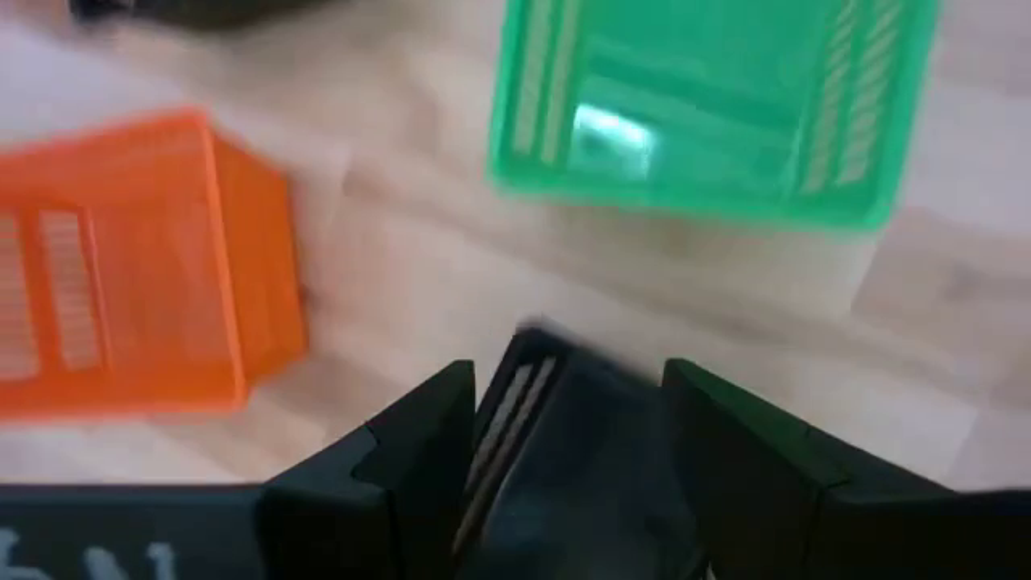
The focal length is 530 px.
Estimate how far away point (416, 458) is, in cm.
6.6
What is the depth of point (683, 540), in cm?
20.8
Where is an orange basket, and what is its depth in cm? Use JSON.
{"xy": [152, 319], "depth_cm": 27.0}
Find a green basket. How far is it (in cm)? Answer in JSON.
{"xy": [711, 107], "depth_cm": 19.8}
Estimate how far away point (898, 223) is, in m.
0.18
